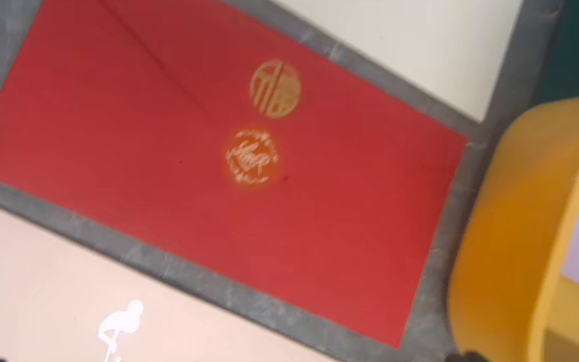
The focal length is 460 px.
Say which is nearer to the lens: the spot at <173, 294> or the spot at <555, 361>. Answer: the spot at <173, 294>
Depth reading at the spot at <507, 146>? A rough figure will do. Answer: about 26 cm
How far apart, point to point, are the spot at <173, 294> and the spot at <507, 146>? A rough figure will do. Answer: about 18 cm
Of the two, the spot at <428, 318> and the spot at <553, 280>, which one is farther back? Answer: the spot at <428, 318>
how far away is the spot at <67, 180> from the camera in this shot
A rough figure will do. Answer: about 19 cm
